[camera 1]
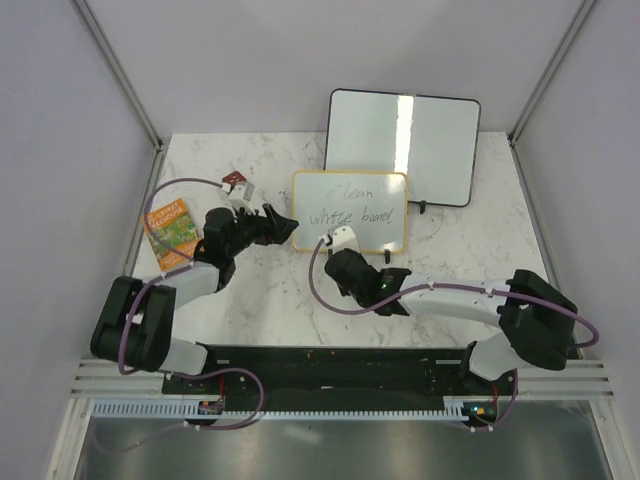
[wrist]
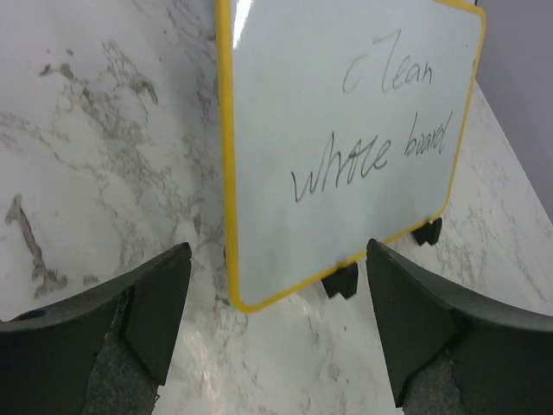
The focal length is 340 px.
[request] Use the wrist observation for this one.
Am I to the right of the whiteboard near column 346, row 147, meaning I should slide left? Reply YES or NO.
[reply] NO
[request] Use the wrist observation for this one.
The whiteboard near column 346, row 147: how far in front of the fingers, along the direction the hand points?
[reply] 4 inches in the pointing direction.
